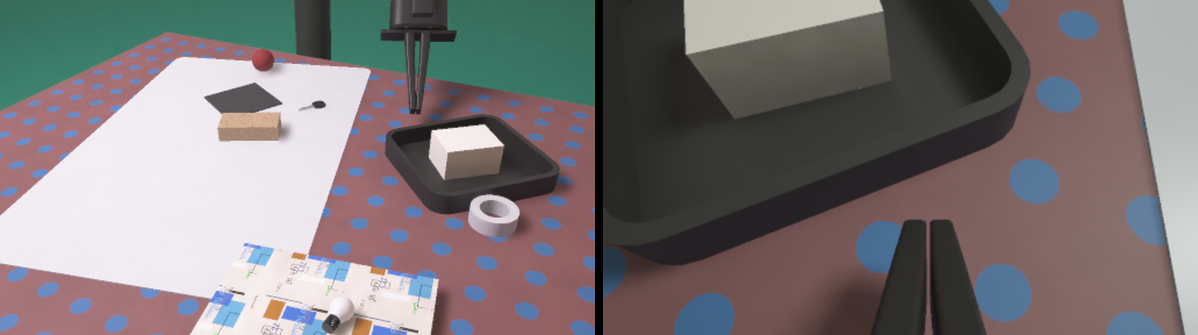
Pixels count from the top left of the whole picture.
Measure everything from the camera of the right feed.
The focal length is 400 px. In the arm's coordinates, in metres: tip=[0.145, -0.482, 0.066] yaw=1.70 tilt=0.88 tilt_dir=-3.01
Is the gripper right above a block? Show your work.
Block: pixel (784, 22)
Going straight down, the gripper lands at: (927, 266)
Offset right in the image ≈ -0.052 m
Offset up in the image ≈ 0.079 m
Image right, in the arm's axes = (cos(yaw), sin(yaw)) = (cos(1.70), sin(1.70)) = (-0.129, 0.992)
Image up, in the arm's axes = (-sin(yaw), cos(yaw)) = (-0.992, -0.129)
Move = offset right × image right + offset up × image up = -0.052 × (-0.129, 0.992) + 0.079 × (-0.992, -0.129) = (-0.072, -0.062) m
New position = tip + move = (0.145, -0.482) + (-0.072, -0.062) = (0.073, -0.544) m
Distance to move = √((-0.072)² + (-0.062)²) = 0.095 m
Lined up (within 0.02 m)? 0.095 ≥ 0.02, so no
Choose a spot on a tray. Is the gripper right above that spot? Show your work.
Tray: pixel (705, 153)
Going straight down, the gripper lands at: (927, 266)
Offset right in the image ≈ -0.094 m
Offset up in the image ≈ 0.046 m
Image right, in the arm's axes = (cos(yaw), sin(yaw)) = (cos(1.70), sin(1.70)) = (-0.129, 0.992)
Image up, in the arm's axes = (-sin(yaw), cos(yaw)) = (-0.992, -0.129)
Move = offset right × image right + offset up × image up = -0.094 × (-0.129, 0.992) + 0.046 × (-0.992, -0.129) = (-0.034, -0.099) m
New position = tip + move = (0.145, -0.482) + (-0.034, -0.099) = (0.111, -0.581) m
Distance to move = √((-0.034)² + (-0.099)²) = 0.105 m
Lined up (within 0.02 m)? 0.105 ≥ 0.02, so no
